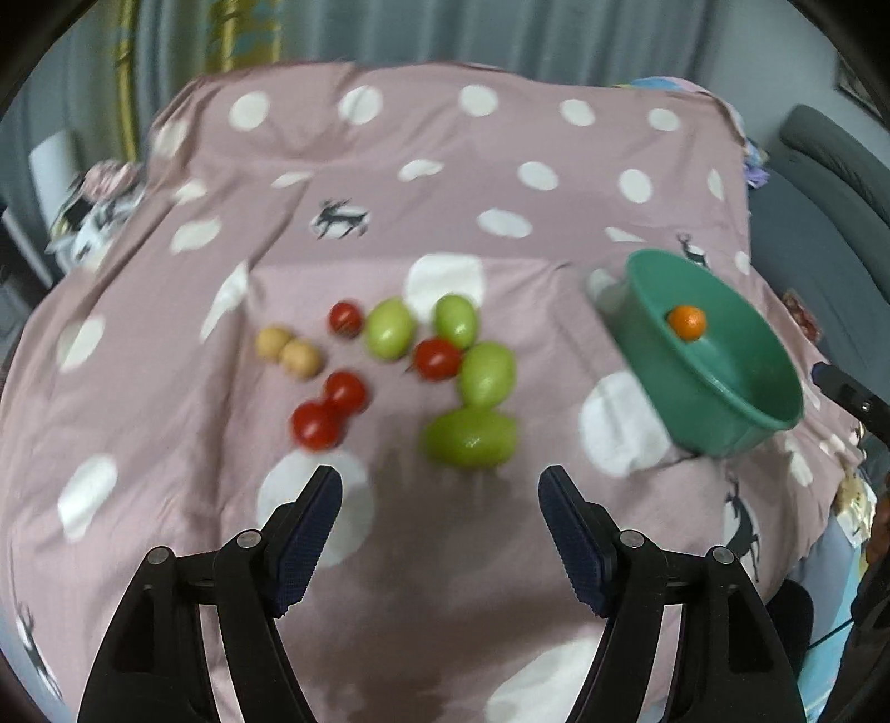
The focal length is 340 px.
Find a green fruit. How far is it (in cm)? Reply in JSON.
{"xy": [461, 437], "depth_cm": 17.6}
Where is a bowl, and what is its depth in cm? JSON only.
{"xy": [709, 397], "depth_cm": 16.5}
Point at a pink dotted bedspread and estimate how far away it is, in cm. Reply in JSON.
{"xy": [502, 189], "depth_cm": 45.4}
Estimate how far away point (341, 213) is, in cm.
36.1
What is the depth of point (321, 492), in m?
0.10
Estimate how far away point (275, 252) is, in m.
0.28
